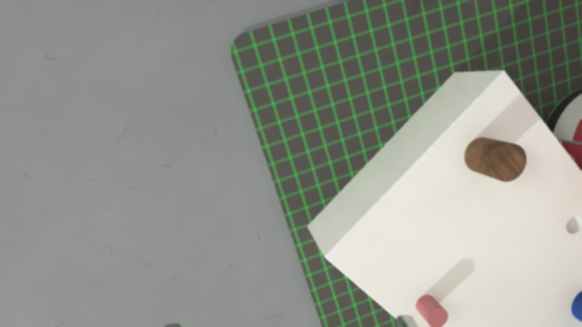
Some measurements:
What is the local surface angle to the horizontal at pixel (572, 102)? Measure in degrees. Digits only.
90
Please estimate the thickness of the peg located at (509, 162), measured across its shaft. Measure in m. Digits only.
0.018
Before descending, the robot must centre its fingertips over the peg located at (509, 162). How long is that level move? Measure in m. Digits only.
0.121
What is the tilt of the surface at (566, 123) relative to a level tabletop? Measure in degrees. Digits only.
90
